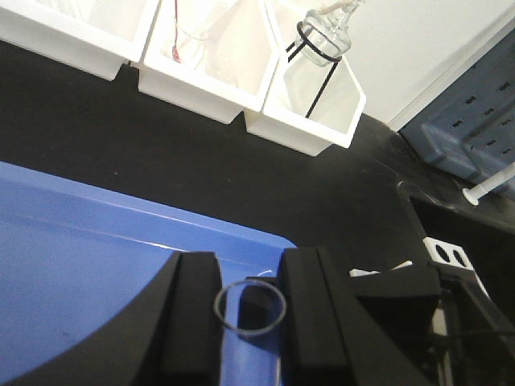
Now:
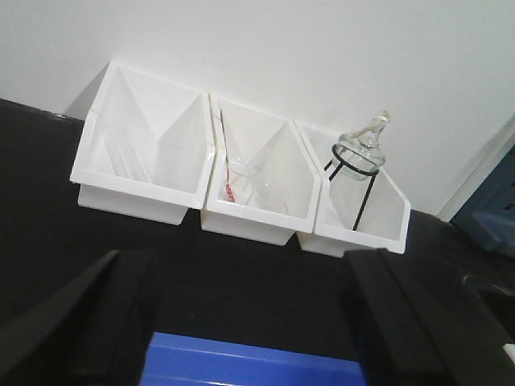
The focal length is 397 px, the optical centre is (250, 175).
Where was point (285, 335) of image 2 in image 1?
[215, 207]
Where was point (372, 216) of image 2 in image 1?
[326, 108]
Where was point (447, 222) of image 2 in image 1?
[396, 131]
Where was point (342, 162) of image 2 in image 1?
[305, 41]
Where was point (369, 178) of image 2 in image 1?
[331, 64]
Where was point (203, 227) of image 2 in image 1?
[139, 89]
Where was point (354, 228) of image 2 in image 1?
[306, 116]
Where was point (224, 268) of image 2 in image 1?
[158, 133]
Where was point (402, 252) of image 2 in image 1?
[347, 146]
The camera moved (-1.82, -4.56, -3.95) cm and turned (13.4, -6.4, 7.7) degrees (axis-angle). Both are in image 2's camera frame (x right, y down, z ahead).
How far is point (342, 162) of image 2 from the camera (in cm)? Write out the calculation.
In image 1: (305, 41)
Lens distortion: small
Without the rotation = (305, 41) rotated by (-13.4, 6.4, -7.7) degrees = (335, 128)
Shift in y = 128 - 162 = -34 px
Pixels from centre = 128 - 175 = -47 px
Depth = (focal length * move down - pixels from centre * move ahead) / shift = (397 * (-4.56) - (-47) * (-3.95)) / (-34) = (-1810.32 - 185.65) / (-34) = -1995.97 / (-34) = 58.7 cm
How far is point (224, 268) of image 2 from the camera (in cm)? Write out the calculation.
In image 1: (158, 133)
Lens distortion: small
Without the rotation = (158, 133) rotated by (-13.4, 6.4, -7.7) degrees = (205, 236)
Shift in y = 236 - 268 = -32 px
Pixels from centre = 236 - 175 = 61 px
Depth = (focal length * move down - pixels from centre * move ahead) / shift = (397 * (-4.56) - 61 * (-3.95)) / (-32) = (-1810.32 - (-240.95)) / (-32) = -1569.37 / (-32) = 49.0 cm
